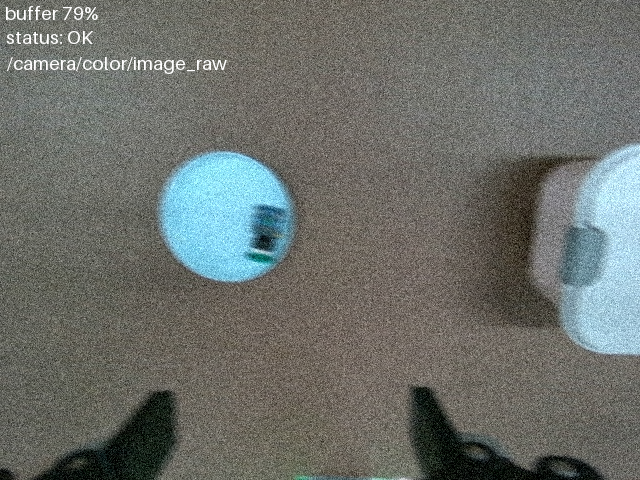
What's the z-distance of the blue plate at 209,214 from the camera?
about 575 mm

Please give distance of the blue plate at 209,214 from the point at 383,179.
about 253 mm

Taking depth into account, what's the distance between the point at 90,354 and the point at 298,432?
about 360 mm

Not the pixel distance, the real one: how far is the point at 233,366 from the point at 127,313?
about 184 mm

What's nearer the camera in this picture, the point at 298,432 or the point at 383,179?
the point at 383,179

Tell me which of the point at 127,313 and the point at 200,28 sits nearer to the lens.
the point at 200,28

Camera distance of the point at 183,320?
about 618 mm

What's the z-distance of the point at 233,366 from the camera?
about 635 mm

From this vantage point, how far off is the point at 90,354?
about 635 mm

